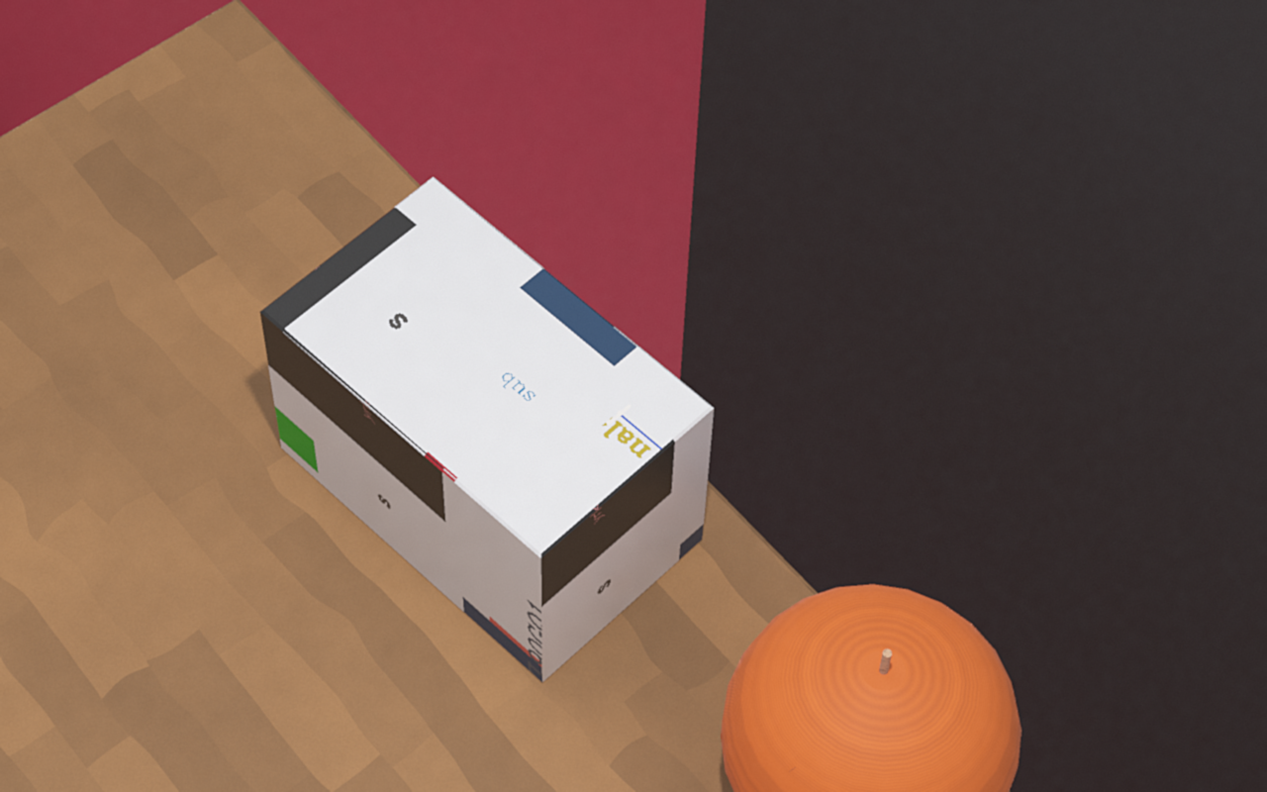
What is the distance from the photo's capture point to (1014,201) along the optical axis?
110.5cm

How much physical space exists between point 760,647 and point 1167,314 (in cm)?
34.6

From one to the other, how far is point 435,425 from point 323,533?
8.6 cm

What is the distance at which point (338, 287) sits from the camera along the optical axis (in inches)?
32.15

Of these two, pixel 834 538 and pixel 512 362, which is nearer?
pixel 512 362

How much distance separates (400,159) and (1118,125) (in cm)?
91.1

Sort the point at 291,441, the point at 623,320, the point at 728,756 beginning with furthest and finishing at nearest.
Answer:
the point at 623,320, the point at 291,441, the point at 728,756

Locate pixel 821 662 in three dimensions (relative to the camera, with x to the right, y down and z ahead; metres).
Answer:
(0.051, 0.072, 0.757)

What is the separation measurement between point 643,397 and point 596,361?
18mm

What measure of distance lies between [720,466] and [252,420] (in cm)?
63.5

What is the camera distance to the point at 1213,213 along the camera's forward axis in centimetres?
100.0

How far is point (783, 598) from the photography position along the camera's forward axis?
33.55 inches

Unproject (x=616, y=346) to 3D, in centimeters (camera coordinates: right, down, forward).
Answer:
(-0.5, -1.4, 80.8)

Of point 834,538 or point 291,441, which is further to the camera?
point 834,538

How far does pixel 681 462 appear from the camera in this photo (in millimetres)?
806

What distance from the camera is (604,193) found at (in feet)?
6.082

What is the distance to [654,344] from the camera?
1790 millimetres

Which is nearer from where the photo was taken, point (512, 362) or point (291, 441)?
point (512, 362)

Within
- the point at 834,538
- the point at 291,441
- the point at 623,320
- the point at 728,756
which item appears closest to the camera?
the point at 728,756

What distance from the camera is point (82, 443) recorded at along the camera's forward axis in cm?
87.6

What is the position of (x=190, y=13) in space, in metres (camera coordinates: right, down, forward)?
(-0.304, -0.263, 1.929)

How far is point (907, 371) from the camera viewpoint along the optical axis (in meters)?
1.259

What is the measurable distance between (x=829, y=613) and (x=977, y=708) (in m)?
0.048
